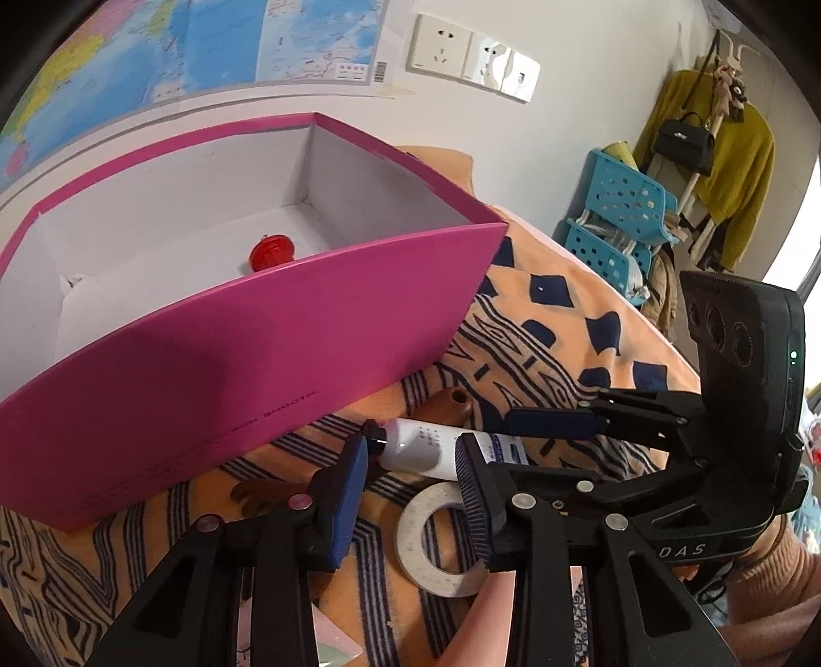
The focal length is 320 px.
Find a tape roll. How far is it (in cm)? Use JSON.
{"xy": [446, 584], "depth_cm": 11.6}
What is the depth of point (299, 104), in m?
0.23
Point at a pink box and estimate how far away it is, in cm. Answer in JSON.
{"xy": [152, 359], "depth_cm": 6.9}
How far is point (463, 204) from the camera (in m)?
0.15
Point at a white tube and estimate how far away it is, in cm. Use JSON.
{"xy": [420, 448], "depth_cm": 13.4}
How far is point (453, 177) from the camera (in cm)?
38.9
